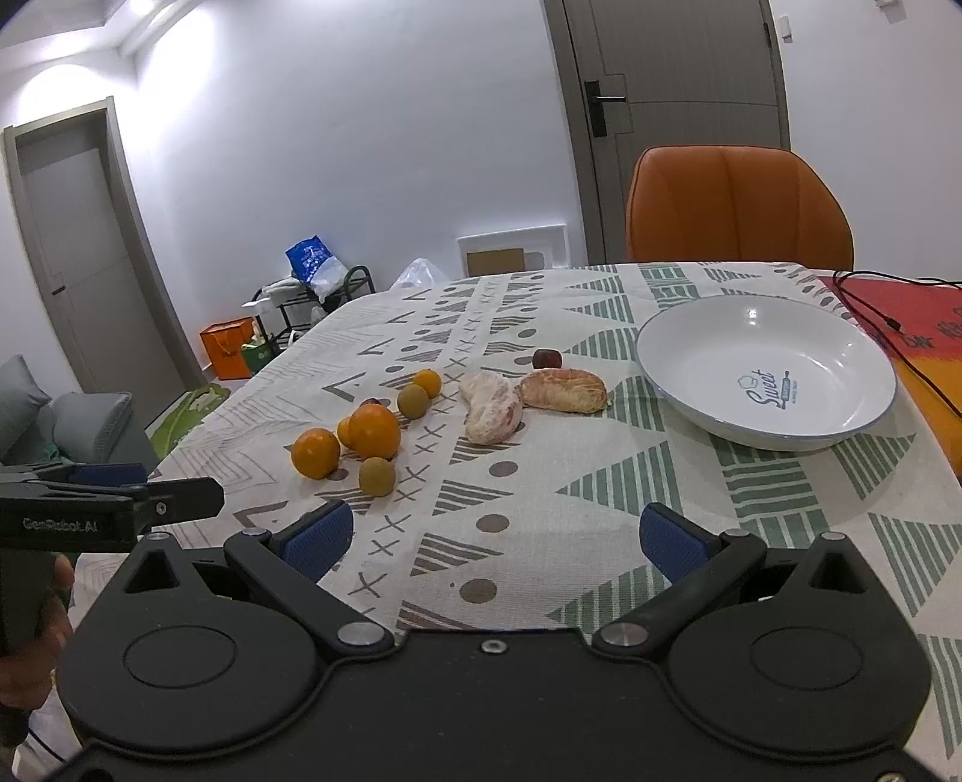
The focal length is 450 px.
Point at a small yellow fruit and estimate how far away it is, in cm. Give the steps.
Position in the image: (376, 476)
Endpoints: (376, 457), (376, 496)
Size in pixels = 496 - 457 = 39 px
Physical size ≈ 2.6 cm
Distance from the camera = focal length × physical size / size in pixels = 450 × 2.6 / 39 = 30.0 cm
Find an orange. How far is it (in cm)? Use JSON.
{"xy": [315, 452], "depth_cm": 30.9}
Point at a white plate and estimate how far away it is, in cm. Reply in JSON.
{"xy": [769, 373], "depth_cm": 31.4}
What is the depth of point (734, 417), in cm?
27.9
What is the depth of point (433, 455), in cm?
32.1
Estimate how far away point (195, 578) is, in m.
0.062
